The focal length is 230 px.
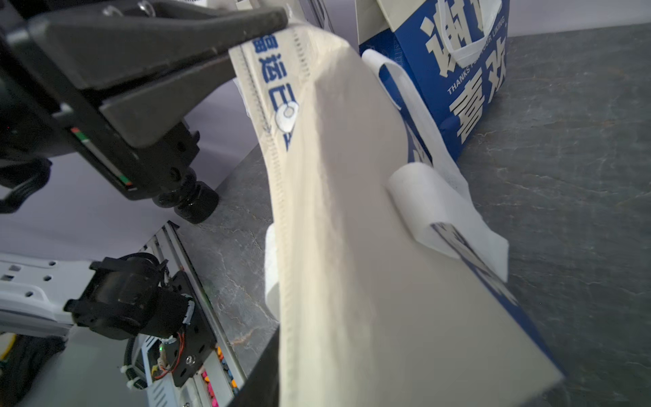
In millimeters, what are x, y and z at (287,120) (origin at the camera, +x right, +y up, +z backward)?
(-15, 27, -86)

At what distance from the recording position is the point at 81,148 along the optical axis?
0.311 feet

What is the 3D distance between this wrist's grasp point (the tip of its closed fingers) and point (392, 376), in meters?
0.04

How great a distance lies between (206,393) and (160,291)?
15.7cm

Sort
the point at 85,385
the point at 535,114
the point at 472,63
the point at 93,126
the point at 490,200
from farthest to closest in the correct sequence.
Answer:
the point at 85,385
the point at 535,114
the point at 490,200
the point at 472,63
the point at 93,126

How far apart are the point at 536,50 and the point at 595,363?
1.471 feet

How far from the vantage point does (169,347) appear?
0.37 meters

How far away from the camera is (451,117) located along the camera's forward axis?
0.916 ft

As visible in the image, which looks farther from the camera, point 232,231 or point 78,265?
point 232,231

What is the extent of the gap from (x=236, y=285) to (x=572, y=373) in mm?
411

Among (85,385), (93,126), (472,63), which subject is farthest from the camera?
(85,385)

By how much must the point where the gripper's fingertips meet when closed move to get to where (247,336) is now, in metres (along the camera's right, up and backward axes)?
(-0.116, -0.137, -0.235)

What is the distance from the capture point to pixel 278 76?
0.09 m

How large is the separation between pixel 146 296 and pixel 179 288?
13.1 centimetres

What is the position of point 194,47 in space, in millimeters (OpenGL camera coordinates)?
(-51, 54, -88)

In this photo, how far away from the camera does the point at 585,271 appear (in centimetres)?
21.3

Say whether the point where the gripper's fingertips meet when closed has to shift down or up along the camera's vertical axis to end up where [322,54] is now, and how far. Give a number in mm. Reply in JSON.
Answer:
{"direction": "up", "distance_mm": 101}

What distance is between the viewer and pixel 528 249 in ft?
0.79

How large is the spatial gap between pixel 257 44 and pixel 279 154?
0.04m

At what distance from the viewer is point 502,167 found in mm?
304

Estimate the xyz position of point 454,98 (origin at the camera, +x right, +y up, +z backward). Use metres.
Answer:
(0.151, 0.110, -0.270)

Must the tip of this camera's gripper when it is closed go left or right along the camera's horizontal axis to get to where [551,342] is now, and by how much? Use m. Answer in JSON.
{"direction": "right", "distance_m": 0.194}

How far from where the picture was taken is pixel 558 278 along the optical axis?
8.59 inches

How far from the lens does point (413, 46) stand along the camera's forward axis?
0.23m

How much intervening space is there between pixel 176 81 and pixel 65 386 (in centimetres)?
68.1

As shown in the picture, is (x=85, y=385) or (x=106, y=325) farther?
(x=85, y=385)

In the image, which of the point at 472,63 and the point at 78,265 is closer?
the point at 472,63
